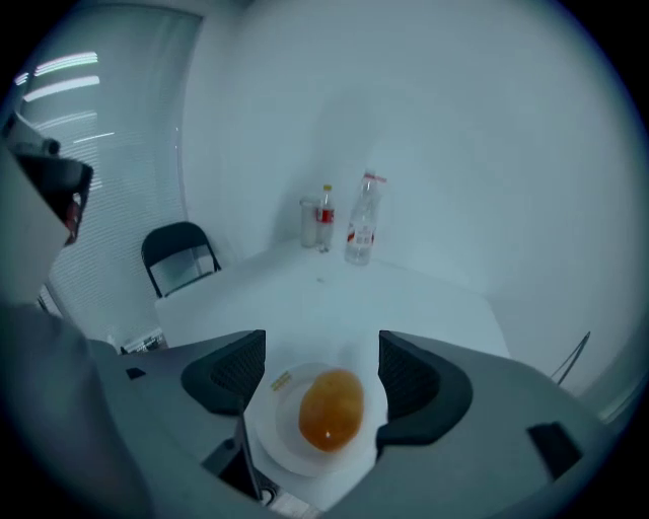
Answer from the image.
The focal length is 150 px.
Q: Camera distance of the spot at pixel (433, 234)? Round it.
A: 45 cm
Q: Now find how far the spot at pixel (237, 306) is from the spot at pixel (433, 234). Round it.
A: 62 cm
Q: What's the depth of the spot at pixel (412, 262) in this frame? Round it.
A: 52 cm
